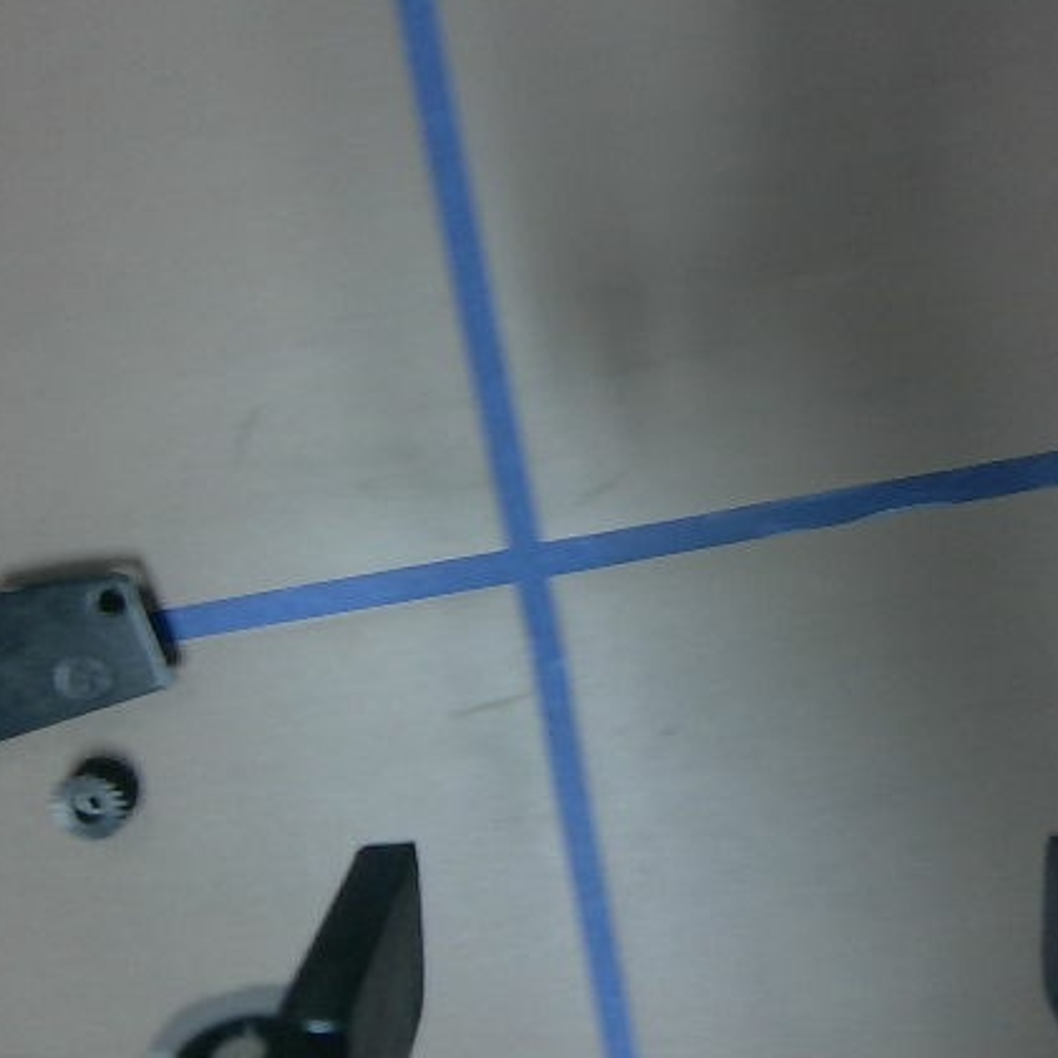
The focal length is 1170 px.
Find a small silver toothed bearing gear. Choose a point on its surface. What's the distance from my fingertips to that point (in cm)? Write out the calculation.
Where the fingertips would meet: at (727, 877), depth: about 16.0 cm
Small silver toothed bearing gear: at (94, 799), depth: about 34.0 cm
Forward = object depth - fingertip depth = 34.0 - 16.0 = 18.0 cm
Right of the fingertips: about -17.0 cm
Down from the fingertips: about 4.2 cm
Straight-line distance = sqrt(forward^2 + right^2 + down^2) = sqrt(18.0^2 + (-17.0)^2 + 4.2^2) = 25.1 cm
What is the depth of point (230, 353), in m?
0.319
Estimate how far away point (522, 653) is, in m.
0.338
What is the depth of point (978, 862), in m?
0.355
